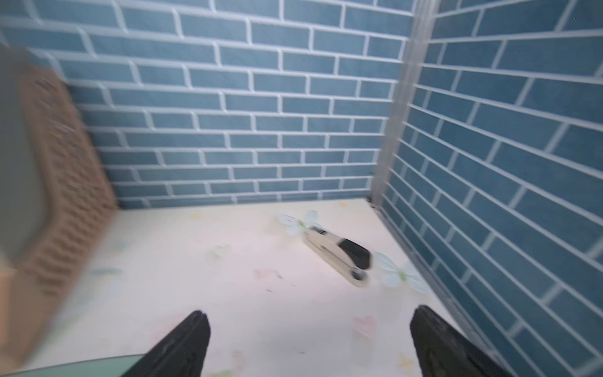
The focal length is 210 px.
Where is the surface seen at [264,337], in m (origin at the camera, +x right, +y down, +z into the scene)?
(-0.054, 0.203, 0.314)

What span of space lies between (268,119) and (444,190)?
0.41 metres

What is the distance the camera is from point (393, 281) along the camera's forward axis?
0.42 m

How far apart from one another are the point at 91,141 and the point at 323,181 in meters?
0.55

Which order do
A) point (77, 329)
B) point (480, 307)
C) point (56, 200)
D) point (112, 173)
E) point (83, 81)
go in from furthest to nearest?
point (112, 173)
point (83, 81)
point (480, 307)
point (56, 200)
point (77, 329)

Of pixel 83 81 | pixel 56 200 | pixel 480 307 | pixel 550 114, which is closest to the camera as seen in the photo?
pixel 550 114

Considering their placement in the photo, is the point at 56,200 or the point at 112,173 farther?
the point at 112,173

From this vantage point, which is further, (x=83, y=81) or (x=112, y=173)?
(x=112, y=173)

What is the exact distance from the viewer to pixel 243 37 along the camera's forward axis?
0.42 metres

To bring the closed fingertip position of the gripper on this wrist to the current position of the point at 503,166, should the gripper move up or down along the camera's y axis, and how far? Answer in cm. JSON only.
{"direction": "up", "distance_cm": 8.7}

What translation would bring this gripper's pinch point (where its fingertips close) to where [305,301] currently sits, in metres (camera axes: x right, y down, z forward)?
(0.008, 0.128, 0.271)

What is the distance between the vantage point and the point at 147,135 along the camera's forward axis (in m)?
0.47

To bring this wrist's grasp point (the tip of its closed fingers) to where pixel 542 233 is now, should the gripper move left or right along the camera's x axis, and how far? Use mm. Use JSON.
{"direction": "right", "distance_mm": 324}

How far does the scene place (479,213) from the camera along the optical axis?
369 millimetres

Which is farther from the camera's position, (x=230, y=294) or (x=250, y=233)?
(x=250, y=233)

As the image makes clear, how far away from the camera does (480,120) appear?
0.36 meters

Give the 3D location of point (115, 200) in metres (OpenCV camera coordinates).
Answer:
(-0.441, 0.020, 0.501)

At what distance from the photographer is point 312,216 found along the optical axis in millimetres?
568

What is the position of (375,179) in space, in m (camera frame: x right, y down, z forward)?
(0.231, -0.034, 0.654)

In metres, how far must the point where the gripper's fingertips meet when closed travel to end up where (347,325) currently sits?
0.30

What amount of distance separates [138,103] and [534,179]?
27.24 inches

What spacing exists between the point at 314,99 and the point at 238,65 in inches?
7.14

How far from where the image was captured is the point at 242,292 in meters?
0.37

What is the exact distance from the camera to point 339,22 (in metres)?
0.44

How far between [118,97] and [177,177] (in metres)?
0.19

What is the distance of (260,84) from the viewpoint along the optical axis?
18.39 inches

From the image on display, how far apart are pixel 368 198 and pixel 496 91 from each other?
1.318 ft
